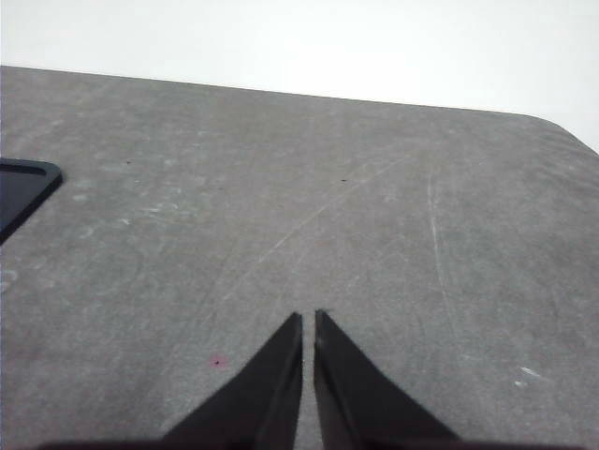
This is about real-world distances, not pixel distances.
- Let me check the distance from point (25, 365) to point (399, 68).
- 62.0 cm
- I need to know which is nearer the camera, point (153, 97) or point (85, 245).
- point (85, 245)
- For my depth test, please say which of point (136, 324) and point (101, 385) is the farther object.
- point (136, 324)
- Where along the depth axis is point (399, 68), counting from the camera?
- 67.1 cm
- What depth does the camera see point (25, 365) at?
- 23.5 cm
- What is the distance between the camera and point (407, 141)?
- 57.3 cm
